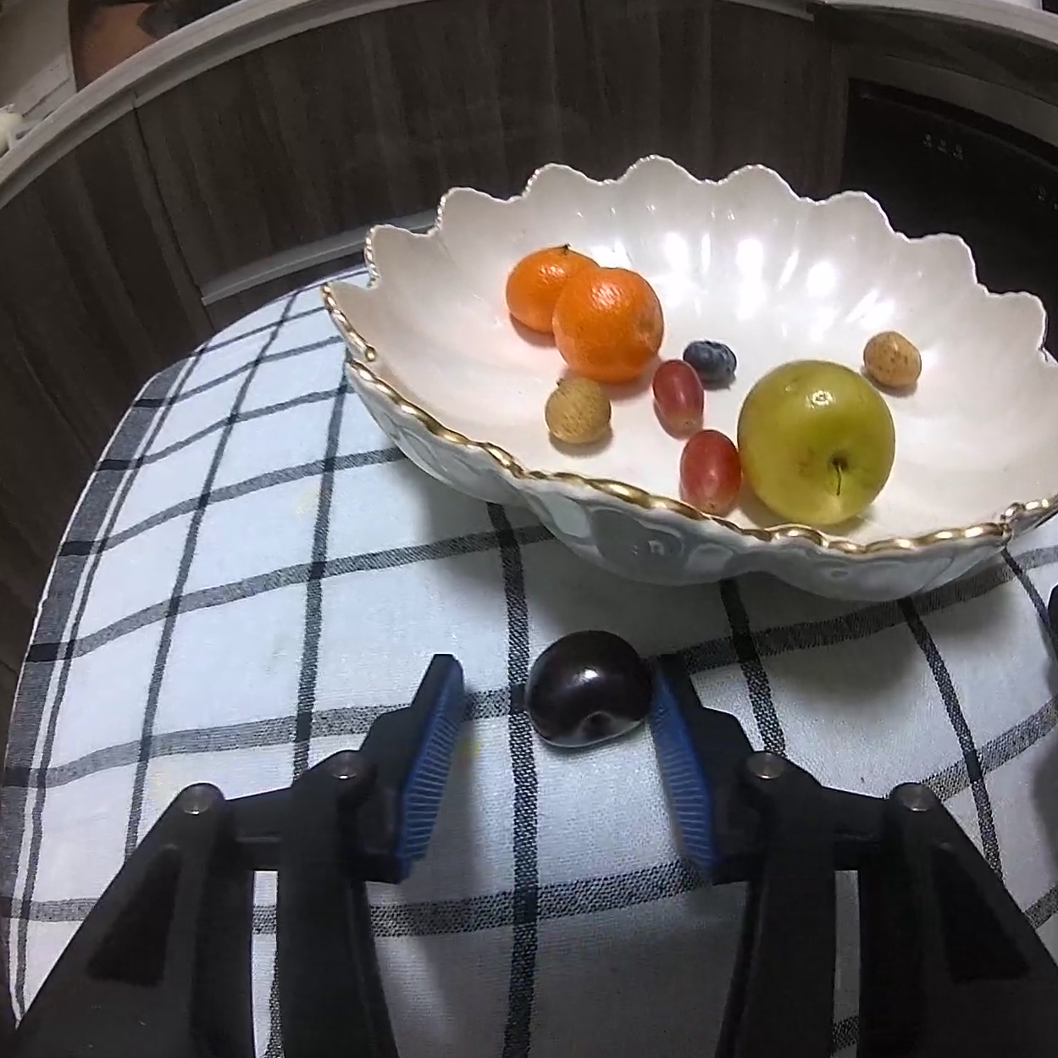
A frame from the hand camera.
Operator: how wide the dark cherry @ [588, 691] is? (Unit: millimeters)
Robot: 29 mm, roughly.
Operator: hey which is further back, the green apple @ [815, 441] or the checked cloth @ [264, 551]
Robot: The checked cloth.
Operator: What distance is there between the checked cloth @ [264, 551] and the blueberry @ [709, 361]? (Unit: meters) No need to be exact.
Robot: Looks like 0.18 m.
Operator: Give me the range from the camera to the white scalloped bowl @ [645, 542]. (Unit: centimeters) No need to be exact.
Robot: Approximately 8 cm.
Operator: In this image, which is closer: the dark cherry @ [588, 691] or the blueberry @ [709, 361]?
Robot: The closer one is the dark cherry.
